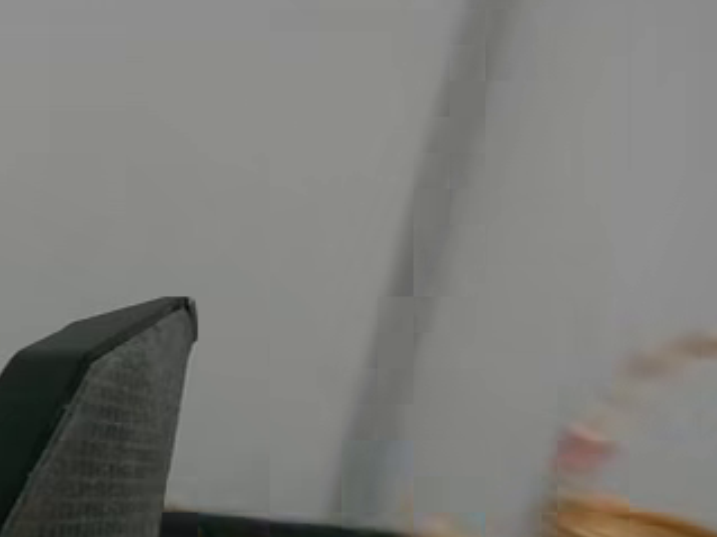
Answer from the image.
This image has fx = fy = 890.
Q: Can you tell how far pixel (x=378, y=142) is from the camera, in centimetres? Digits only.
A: 86.4
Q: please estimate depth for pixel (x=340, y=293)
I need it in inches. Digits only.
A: 34.6
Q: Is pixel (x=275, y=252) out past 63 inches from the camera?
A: no
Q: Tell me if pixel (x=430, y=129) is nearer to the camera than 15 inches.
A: no
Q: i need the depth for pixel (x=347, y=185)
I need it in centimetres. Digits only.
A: 85.9
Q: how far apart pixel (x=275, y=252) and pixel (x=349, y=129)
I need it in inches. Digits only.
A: 5.4
